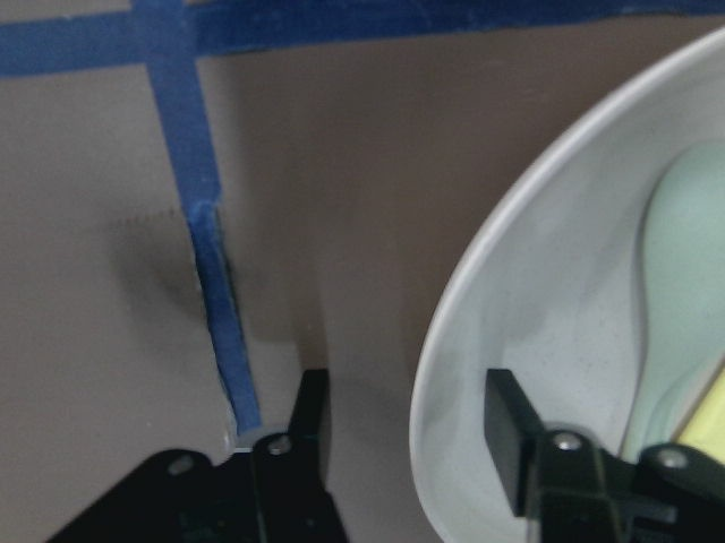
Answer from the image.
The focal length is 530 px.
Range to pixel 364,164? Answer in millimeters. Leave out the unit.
128
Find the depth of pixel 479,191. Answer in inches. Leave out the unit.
5.4
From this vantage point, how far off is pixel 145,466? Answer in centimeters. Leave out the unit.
10.3
